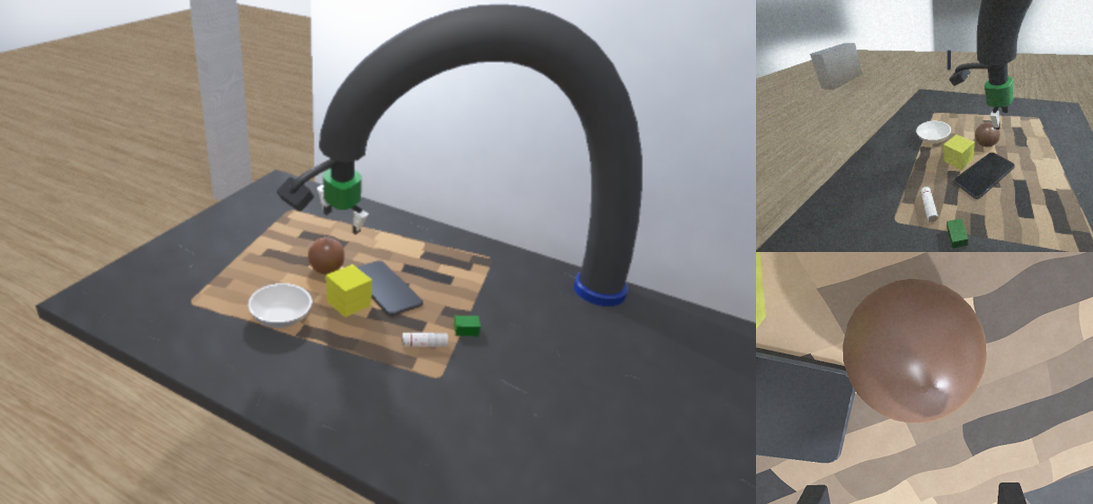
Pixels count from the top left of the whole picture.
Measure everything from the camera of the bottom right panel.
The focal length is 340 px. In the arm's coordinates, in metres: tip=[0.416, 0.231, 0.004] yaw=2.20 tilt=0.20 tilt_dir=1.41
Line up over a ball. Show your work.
Ball: pixel (914, 351)
Going straight down, the gripper lands at: (905, 416)
Error right in the image ≈ 0.006 m
Error up in the image ≈ 0.047 m
Image right, in the arm's axes = (cos(yaw), sin(yaw)) = (cos(2.20), sin(2.20)) = (-0.589, 0.808)
Image up, in the arm's axes = (-sin(yaw), cos(yaw)) = (-0.808, -0.589)
Move = error right × image right + error up × image up = 0.006 × (-0.589, 0.808) + 0.047 × (-0.808, -0.589) = (-0.042, -0.023) m
Target = tip + move = (0.416, 0.231) + (-0.042, -0.023) = (0.374, 0.208) m
Length of the move = √((-0.042)² + (-0.023)²) = 0.048 m
Lined up to begin with (within 0.02 m)? 0.048 ≥ 0.02, so no
